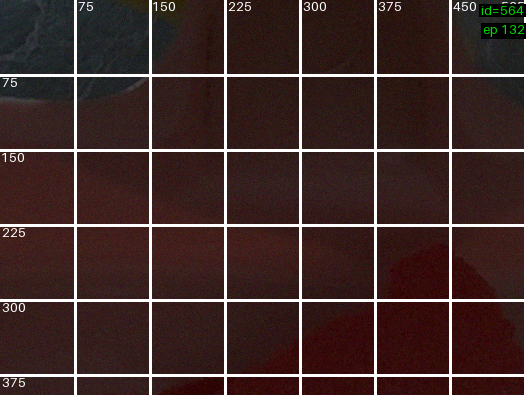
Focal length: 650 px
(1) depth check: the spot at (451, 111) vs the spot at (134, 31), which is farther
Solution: the spot at (134, 31)
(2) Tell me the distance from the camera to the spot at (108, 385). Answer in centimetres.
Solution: 8.8 cm
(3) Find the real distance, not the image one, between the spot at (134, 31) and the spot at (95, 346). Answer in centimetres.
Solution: 6.5 cm
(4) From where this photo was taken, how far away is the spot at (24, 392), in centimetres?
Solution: 8.8 cm
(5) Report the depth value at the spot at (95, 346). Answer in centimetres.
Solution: 8.9 cm
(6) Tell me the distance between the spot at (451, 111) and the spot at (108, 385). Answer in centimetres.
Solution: 5.9 cm
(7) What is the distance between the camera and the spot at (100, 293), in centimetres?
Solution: 9.0 cm
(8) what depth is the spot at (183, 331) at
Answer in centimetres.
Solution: 8.8 cm
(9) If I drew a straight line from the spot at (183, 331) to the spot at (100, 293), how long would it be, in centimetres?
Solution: 1.3 cm
